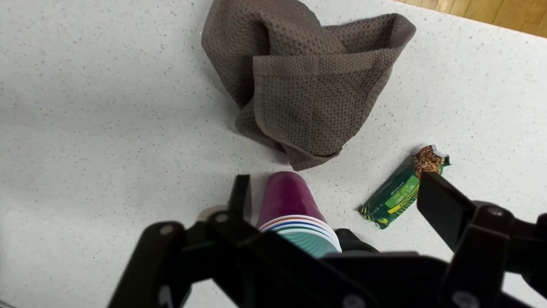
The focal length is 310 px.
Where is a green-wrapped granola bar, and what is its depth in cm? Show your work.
Location: (397, 192)
Edges: (370, 221), (438, 152)
Apparent size = √((438 − 370)² + (221 − 152)²) = 97 px
Actual size ≈ 12.4 cm
Distance from the camera = focal length × actual size ÷ apparent size = 310 × 12.4 ÷ 97 = 39.6 cm
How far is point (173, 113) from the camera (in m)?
0.373
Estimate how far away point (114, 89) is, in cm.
35.9
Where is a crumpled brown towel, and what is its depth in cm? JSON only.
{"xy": [316, 98], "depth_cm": 31.1}
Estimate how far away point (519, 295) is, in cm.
51.5
